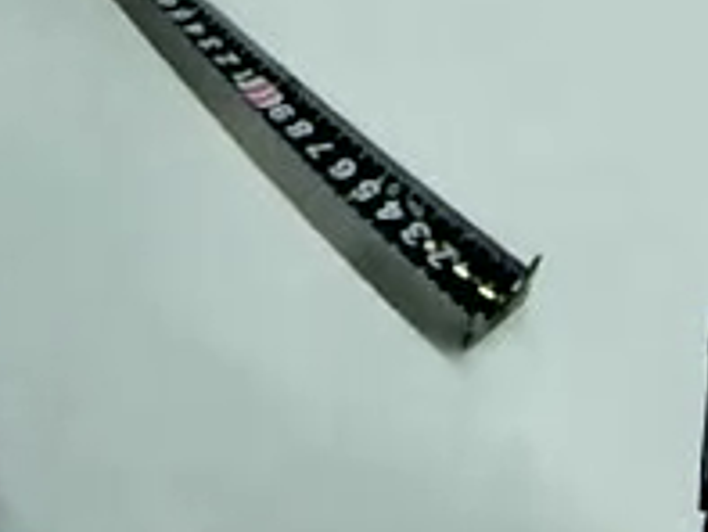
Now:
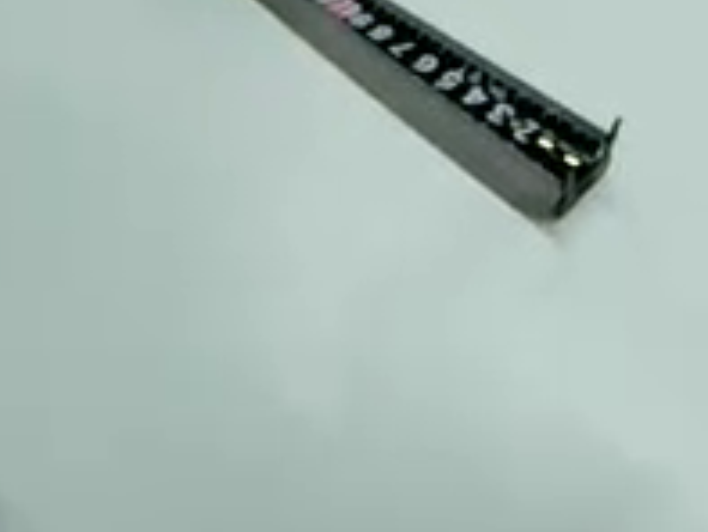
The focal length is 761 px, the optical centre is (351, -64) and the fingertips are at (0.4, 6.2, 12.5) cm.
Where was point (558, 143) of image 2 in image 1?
[473, 272]
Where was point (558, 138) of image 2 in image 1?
[474, 267]
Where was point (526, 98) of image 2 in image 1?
[444, 219]
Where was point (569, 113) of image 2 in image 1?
[488, 240]
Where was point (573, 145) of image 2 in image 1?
[489, 276]
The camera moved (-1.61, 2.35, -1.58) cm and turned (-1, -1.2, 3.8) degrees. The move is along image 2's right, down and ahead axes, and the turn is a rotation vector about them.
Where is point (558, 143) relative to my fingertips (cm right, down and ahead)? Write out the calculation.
In image 1: (473, 272)
Lens distortion: too large to triangulate
Depth ≈ 19.6 cm
Right of the camera ≈ 5.6 cm
Down from the camera ≈ 5.6 cm
From the fingertips = (right, down, depth) − fingertips = (5.6, 5.6, 19.6) − (0.4, 6.2, 12.5) = (5.2, -0.6, 7.1) cm
Between the fingers? no
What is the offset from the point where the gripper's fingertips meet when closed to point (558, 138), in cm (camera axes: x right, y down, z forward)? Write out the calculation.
In image 1: (474, 267)
Lens distortion: too large to triangulate
Depth ≈ 19.7 cm
Right of the camera ≈ 5.6 cm
Down from the camera ≈ 5.5 cm
From the fingertips = (right, down, depth) − fingertips = (5.6, 5.5, 19.7) − (0.4, 6.2, 12.5) = (5.2, -0.7, 7.2) cm
Between the fingers? no
